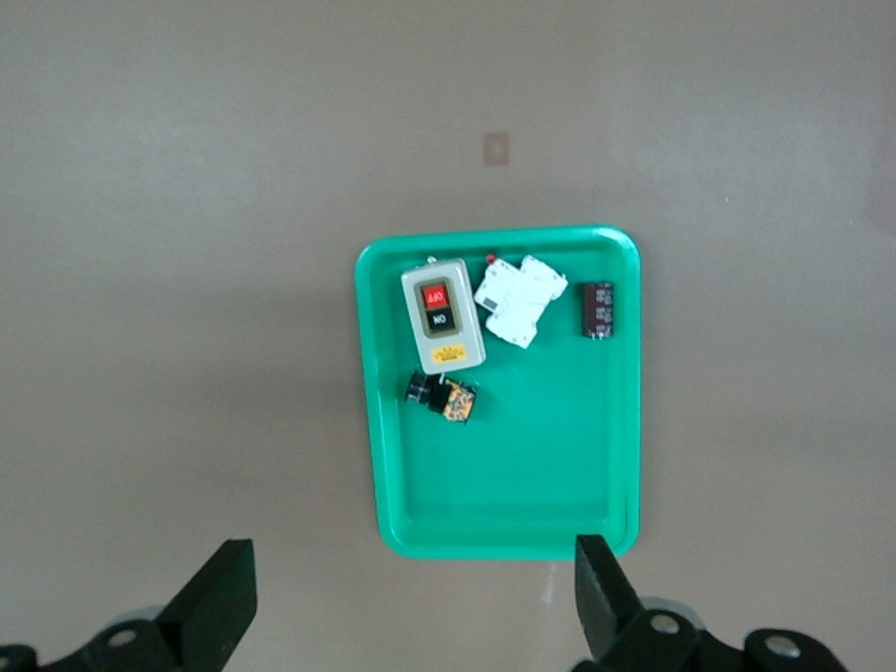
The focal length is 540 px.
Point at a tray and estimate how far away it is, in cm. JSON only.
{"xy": [539, 472], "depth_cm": 55.9}
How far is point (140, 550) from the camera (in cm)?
63.9
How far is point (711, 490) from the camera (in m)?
0.542
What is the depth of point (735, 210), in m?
0.487
